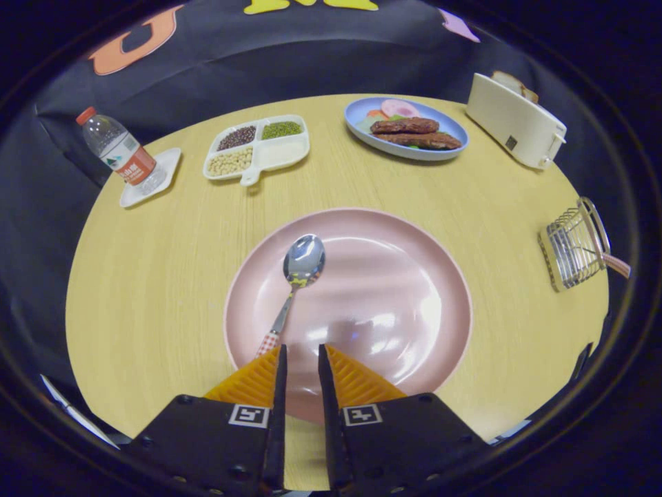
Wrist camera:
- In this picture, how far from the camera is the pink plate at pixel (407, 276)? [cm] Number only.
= 19.7
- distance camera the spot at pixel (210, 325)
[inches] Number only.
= 7.3
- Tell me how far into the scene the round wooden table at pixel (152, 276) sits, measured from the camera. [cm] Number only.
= 21.2
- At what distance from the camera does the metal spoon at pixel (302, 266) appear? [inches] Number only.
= 7.8
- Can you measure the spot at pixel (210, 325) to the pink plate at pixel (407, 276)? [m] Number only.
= 0.200
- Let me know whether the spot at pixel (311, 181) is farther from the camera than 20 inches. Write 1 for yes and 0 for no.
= 0
